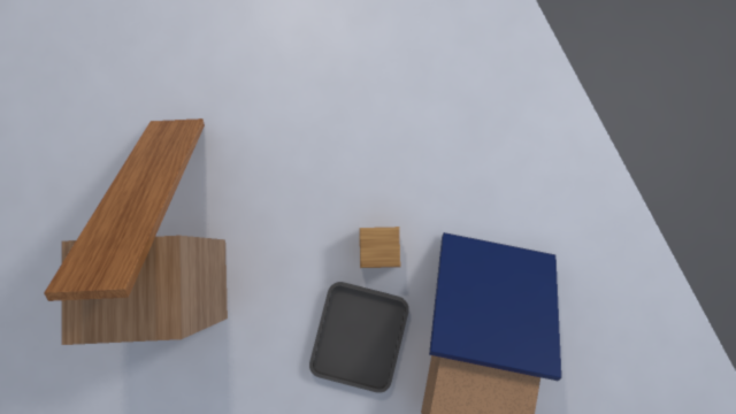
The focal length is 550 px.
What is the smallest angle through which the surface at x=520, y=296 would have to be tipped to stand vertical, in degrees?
58
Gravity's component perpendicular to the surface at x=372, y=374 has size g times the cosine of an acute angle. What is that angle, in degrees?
0
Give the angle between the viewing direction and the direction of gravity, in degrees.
5
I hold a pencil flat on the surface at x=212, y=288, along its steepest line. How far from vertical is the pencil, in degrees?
0
